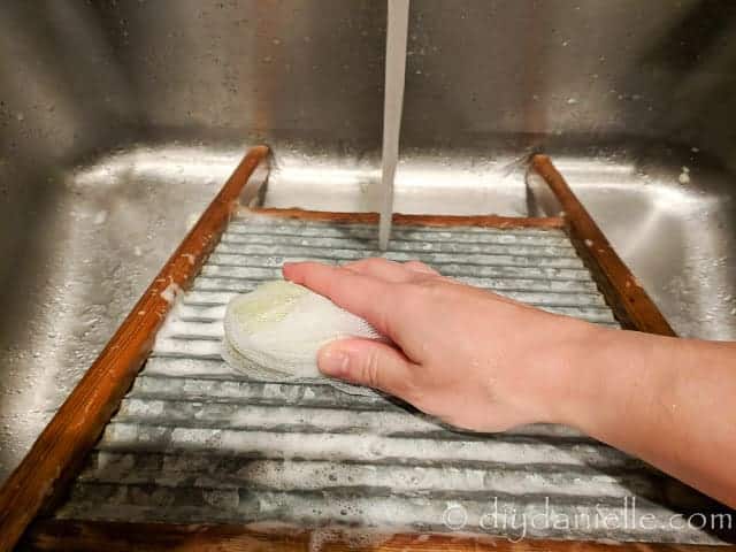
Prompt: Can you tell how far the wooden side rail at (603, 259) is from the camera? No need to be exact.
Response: 50 centimeters

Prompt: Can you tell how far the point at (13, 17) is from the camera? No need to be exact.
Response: 57 centimeters

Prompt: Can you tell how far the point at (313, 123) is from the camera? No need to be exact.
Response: 70 centimeters

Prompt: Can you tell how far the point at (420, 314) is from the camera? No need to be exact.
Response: 37 centimeters

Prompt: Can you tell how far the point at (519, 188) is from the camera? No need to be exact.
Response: 72 centimeters

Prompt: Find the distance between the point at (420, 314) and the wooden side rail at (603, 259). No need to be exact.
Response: 20 centimeters

